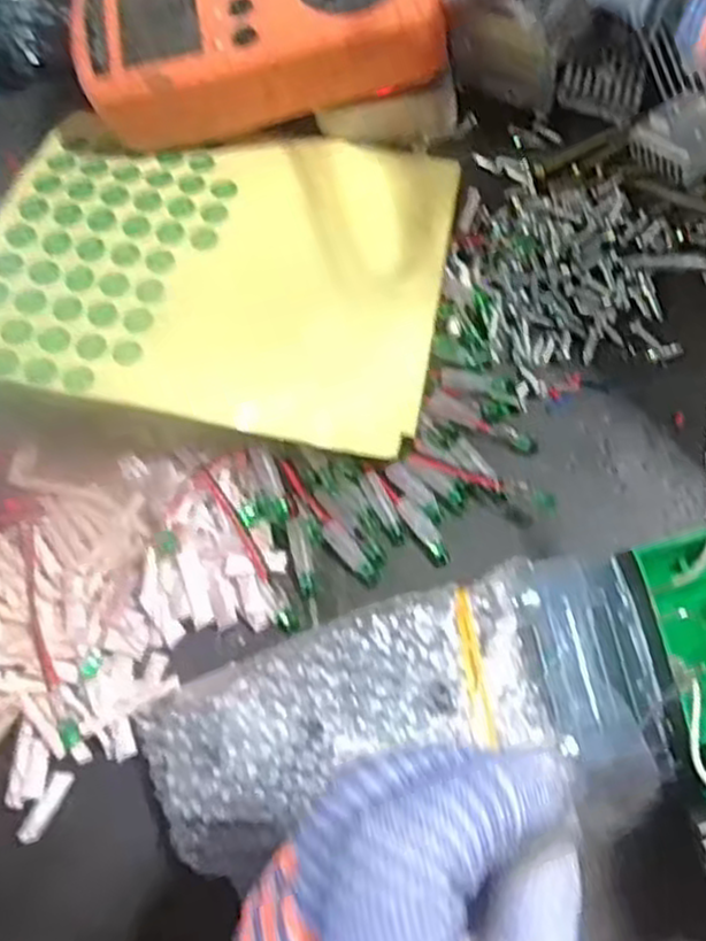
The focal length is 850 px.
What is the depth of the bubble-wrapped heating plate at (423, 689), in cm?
26.3
